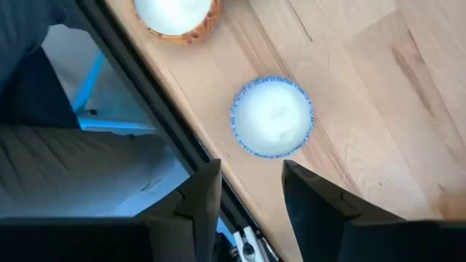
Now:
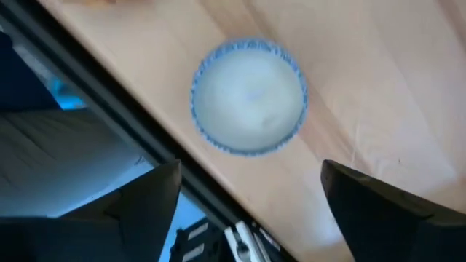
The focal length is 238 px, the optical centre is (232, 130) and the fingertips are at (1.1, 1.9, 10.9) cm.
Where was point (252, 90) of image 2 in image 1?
[275, 110]
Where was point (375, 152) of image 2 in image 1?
[362, 174]
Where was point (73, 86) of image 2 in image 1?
[142, 104]
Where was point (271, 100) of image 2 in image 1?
[287, 120]
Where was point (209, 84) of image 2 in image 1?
[246, 102]
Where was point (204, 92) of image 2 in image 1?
[243, 108]
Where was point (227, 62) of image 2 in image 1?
[261, 89]
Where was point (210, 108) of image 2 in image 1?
[244, 120]
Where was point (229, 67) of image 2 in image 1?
[262, 92]
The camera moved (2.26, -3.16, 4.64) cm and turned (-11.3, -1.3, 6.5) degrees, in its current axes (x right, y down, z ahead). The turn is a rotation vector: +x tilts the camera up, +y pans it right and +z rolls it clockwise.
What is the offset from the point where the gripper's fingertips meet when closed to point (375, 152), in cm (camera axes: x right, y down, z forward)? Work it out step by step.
In image 1: (362, 174)
Lens distortion: small
Without the rotation = (362, 174) rotated by (11.3, 1.3, -6.5) degrees = (369, 112)
Disparity in y = 112 - 152 = -40 px
Pixels from centre = 112 - 130 = -18 px
Depth = (focal length * move down - pixels from centre * move ahead) / disparity = (238 * (-3.16) - (-18) * 4.64) / (-40) = (-752.08 - (-83.52)) / (-40) = -668.56 / (-40) = 16.7 cm
Right of the camera = (x - centre x) * depth / focal length = (375 - 232) * 16.7 / 238 = 10.0 cm
Down from the camera = (y - centre y) * depth / focal length = (152 - 130) * 16.7 / 238 = 1.5 cm
From the fingertips = (right, down, depth) - fingertips = (10.0, 1.5, 16.7) - (1.1, 1.9, 10.9) = (8.9, -0.4, 5.8) cm
Between the fingers? no
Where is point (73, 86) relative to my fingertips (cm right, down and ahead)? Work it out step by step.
In image 1: (142, 104)
Lens distortion: small
Without the rotation = (142, 104) rotated by (11.3, 1.3, -6.5) degrees = (140, 66)
Disparity in x = 140 - 73 = 67 px
Pixels from centre = 140 - 232 = -92 px
Depth = (focal length * move right - pixels from centre * move ahead) / disparity = (238 * 2.26 - (-92) * 4.64) / 67 = (537.88 - (-426.88)) / 67 = 964.76 / 67 = 14.4 cm
Right of the camera = (x - centre x) * depth / focal length = (73 - 232) * 14.4 / 238 = -9.6 cm
Down from the camera = (y - centre y) * depth / focal length = (86 - 130) * 14.4 / 238 = -2.7 cm
From the fingertips = (right, down, depth) - fingertips = (-9.6, -2.7, 14.4) - (1.1, 1.9, 10.9) = (-10.7, -4.6, 3.5) cm
Between the fingers? no
